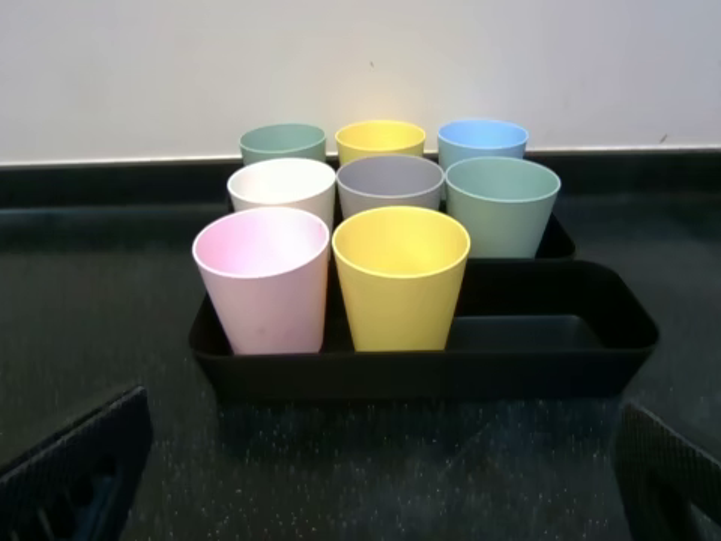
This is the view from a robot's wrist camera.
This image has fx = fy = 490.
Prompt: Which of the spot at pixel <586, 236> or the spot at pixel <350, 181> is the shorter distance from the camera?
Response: the spot at pixel <350, 181>

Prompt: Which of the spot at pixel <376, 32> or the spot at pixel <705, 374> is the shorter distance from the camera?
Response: the spot at pixel <705, 374>

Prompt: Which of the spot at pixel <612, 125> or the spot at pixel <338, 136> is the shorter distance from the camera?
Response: the spot at pixel <338, 136>

